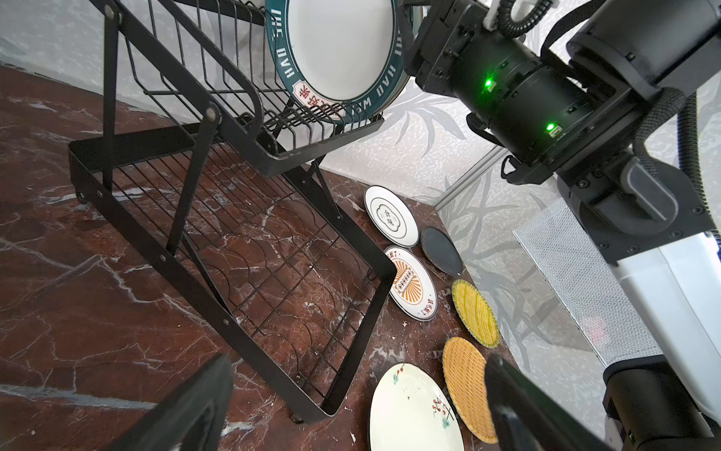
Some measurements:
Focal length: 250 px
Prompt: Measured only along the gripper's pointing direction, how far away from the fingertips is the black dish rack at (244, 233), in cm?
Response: About 30.7 centimeters

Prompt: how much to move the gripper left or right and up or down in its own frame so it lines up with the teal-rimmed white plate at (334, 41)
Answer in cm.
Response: Left by 3.4 centimeters and up by 14.2 centimeters

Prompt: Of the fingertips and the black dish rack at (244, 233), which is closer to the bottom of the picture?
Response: The fingertips

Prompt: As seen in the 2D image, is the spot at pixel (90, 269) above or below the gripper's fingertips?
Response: Above

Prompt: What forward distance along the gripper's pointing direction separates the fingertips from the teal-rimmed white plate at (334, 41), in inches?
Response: About 14.0 inches

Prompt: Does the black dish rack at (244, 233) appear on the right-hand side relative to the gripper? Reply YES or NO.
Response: NO

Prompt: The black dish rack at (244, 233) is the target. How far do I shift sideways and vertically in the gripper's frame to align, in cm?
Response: Left by 19.1 centimeters and down by 11.5 centimeters

